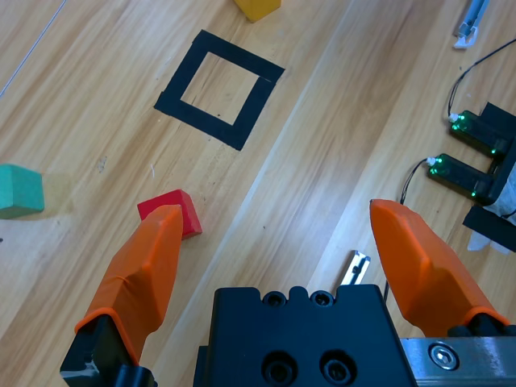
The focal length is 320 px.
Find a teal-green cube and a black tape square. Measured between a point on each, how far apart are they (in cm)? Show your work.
Teal-green cube: at (22, 199), depth ≈ 28.8 cm
Black tape square: at (234, 135), depth ≈ 32.4 cm
Difference across the image ≈ 20.3 cm
Depth difference = 32.4 - 28.8 = 3.6 cm
Total distance = sqrt(difference across the image^2 + depth difference^2) = sqrt(20.3^2 + 3.6^2) = 20.6 cm
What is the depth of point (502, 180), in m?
0.294
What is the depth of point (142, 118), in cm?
32.8
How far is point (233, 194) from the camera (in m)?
0.314
